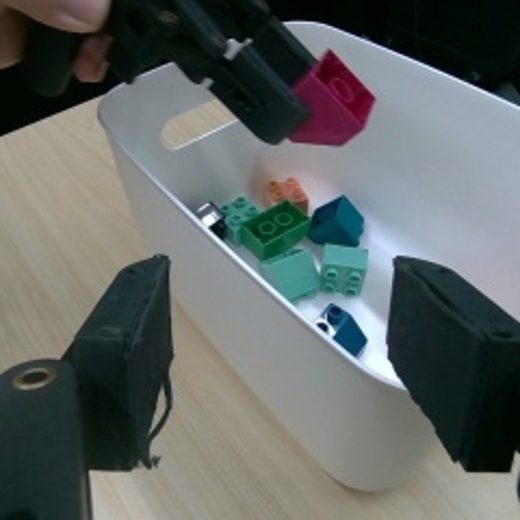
camera-frame move from the teal studded plastic brick at column 343, row 271 to the white smooth-walled bin at column 488, row 193: 7.9 cm right, 4.9 cm up and 4.7 cm back
In this photo, the way the white smooth-walled bin at column 488, row 193 must go, left or right, to reach the green block at column 276, row 228 is left.
